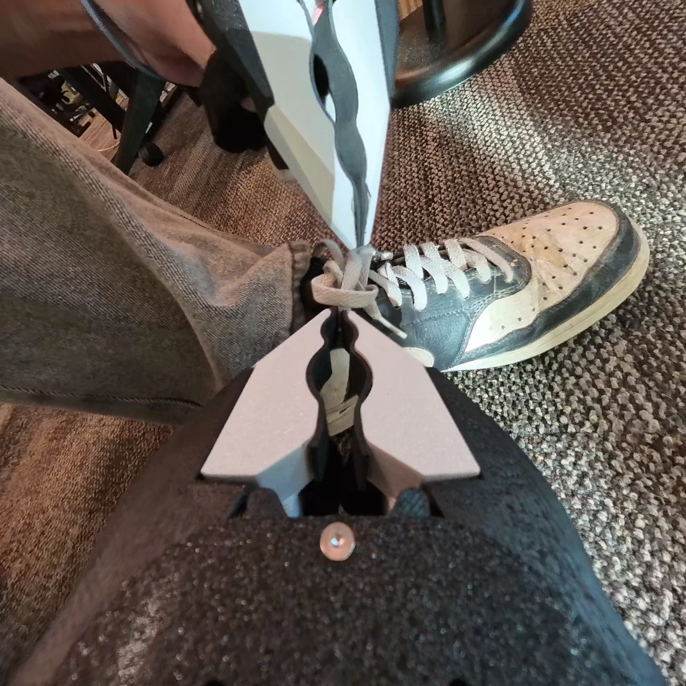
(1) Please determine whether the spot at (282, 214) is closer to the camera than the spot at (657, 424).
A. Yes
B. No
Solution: B.
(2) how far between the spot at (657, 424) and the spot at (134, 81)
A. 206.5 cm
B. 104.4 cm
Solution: B.
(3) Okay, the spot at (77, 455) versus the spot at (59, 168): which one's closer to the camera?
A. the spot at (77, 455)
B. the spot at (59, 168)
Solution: B.
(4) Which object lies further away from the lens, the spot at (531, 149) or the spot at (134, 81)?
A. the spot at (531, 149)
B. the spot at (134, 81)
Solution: B.
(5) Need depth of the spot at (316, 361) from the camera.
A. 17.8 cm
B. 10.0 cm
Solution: B.
